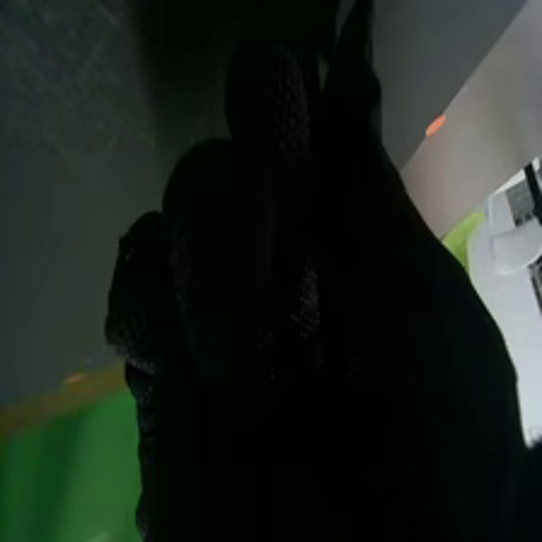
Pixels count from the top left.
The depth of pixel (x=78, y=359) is 26.5 cm.
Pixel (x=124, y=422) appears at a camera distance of 44.7 cm.
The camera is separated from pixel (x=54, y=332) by 21.0 cm.
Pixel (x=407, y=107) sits 17.0 cm from the camera.
